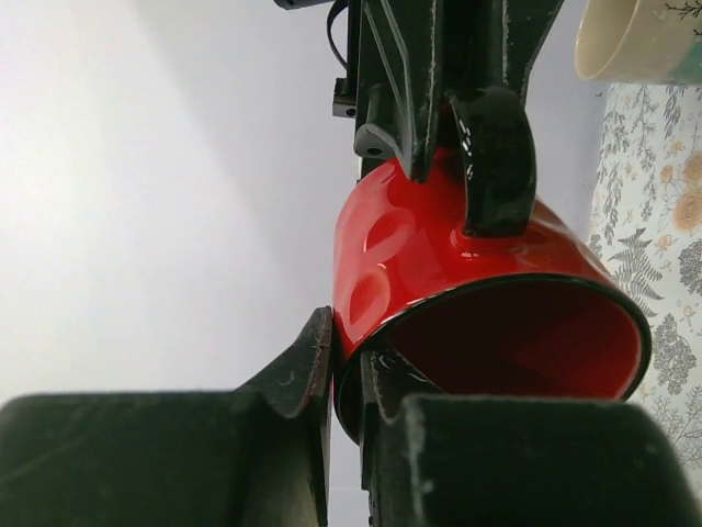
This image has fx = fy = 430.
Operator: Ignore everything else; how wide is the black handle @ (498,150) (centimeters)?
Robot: Roughly 1.5 cm.
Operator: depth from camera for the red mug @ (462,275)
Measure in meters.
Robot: Roughly 0.098 m.
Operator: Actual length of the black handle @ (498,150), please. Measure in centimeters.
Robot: Roughly 3.4 cm.
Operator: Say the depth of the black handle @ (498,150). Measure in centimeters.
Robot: Roughly 8.9 cm.
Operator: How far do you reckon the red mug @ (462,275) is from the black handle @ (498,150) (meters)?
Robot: Roughly 0.028 m.
